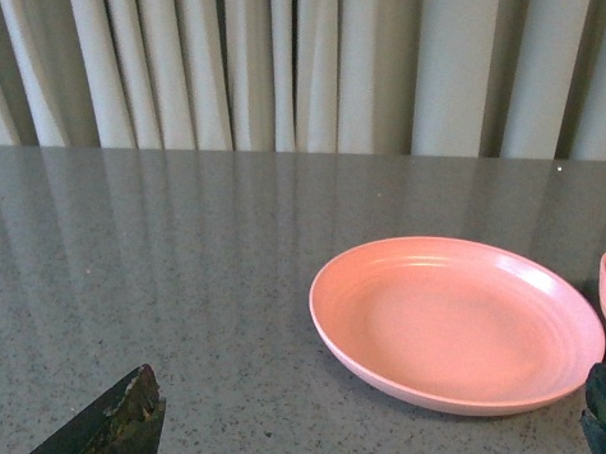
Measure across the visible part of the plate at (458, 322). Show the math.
Physical size ≈ 18.6 cm
Opposite edges: (309, 297), (602, 356)
Apparent size = sqrt((602 - 309)^2 + (356 - 297)^2) = 299 px
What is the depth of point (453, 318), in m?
0.38
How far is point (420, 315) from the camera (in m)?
0.38
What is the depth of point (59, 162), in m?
0.68
